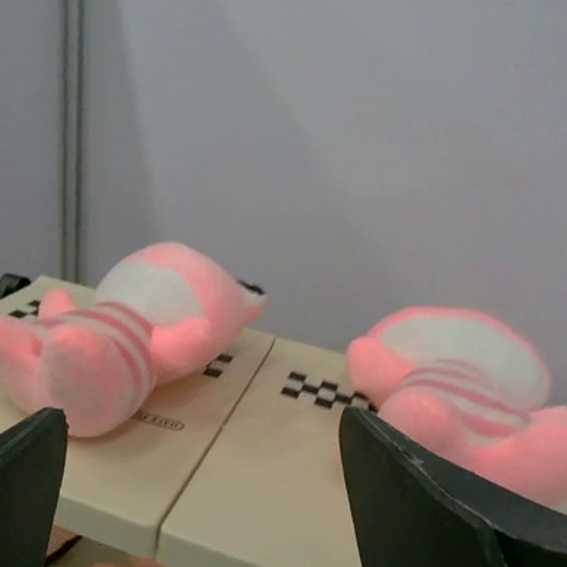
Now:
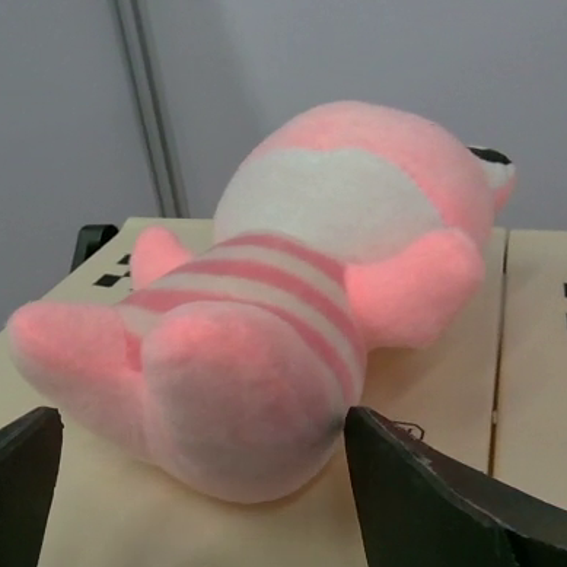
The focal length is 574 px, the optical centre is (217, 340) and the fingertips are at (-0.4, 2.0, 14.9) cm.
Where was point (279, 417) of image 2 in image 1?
[103, 390]
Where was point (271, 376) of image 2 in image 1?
[102, 364]
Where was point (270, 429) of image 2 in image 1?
[98, 396]
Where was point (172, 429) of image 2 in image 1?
[53, 383]
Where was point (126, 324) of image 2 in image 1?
[34, 333]
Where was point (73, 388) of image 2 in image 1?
[0, 359]
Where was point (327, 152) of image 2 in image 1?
[158, 268]
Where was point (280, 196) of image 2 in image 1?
[131, 285]
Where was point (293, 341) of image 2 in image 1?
[116, 352]
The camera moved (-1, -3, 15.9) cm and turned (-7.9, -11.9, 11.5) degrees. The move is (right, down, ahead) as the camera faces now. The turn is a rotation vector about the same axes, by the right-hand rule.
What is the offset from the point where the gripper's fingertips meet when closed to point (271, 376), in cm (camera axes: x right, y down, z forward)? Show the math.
Same point in image 1: (102, 364)
Lens distortion: small
Without the rotation = (102, 364) rotated by (7.9, 11.9, -11.5) degrees = (221, 295)
Disparity in y = 295 - 376 = -81 px
Pixels from centre = 295 - 340 = -45 px
Depth = (focal length * move down - pixels from centre * move ahead) / disparity = (574 * (-3) - (-45) * 15.9) / (-81) = (-1722 - (-715.5)) / (-81) = -1006.5 / (-81) = 12.4 cm
Right of the camera = (x - centre x) * depth / focal length = (271 - 217) * 12.4 / 574 = 1.2 cm
Down from the camera = (y - centre y) * depth / focal length = (376 - 340) * 12.4 / 574 = 0.8 cm
Offset = (right, down, depth) - fingertips = (1.2, 0.8, 12.4) - (-0.4, 2.0, 14.9) = (1.6, -1.2, -2.5) cm
Is that point where the fingertips would close? no
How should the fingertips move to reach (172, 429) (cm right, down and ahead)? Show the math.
Same point in image 1: (53, 383)
Lens distortion: small
Without the rotation = (53, 383) rotated by (7.9, 11.9, -11.5) degrees = (180, 323)
Disparity in y = 323 - 429 = -106 px
Pixels from centre = 323 - 340 = -17 px
Depth = (focal length * move down - pixels from centre * move ahead) / disparity = (574 * (-3) - (-17) * 15.9) / (-106) = (-1722 - (-270.3)) / (-106) = -1451.7 / (-106) = 13.7 cm
Right of the camera = (x - centre x) * depth / focal length = (172 - 217) * 13.7 / 574 = -1.1 cm
Down from the camera = (y - centre y) * depth / focal length = (429 - 340) * 13.7 / 574 = 2.1 cm
Offset = (right, down, depth) - fingertips = (-1.1, 2.1, 13.7) - (-0.4, 2.0, 14.9) = (-0.7, 0.1, -1.2) cm
Is that point where the fingertips would close? yes
